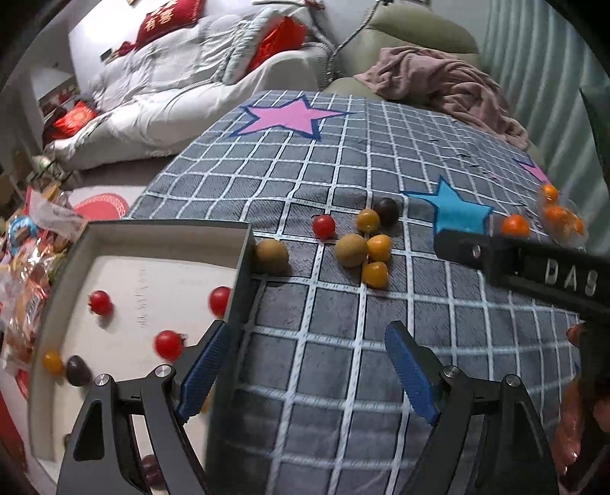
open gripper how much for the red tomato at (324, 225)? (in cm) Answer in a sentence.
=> The width across the red tomato at (324, 225) works out to 2.0 centimetres.
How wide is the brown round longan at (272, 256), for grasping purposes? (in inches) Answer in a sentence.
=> A gripper closing on the brown round longan at (272, 256) needs an opening of about 1.1 inches.
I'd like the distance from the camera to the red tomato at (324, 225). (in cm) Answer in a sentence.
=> Measured from the camera, the red tomato at (324, 225) is 19.7 centimetres away.
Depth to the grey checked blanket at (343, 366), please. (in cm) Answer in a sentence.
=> The depth of the grey checked blanket at (343, 366) is 14.4 centimetres.
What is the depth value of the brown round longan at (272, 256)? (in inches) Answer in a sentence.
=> The distance from the camera to the brown round longan at (272, 256) is 6.8 inches.
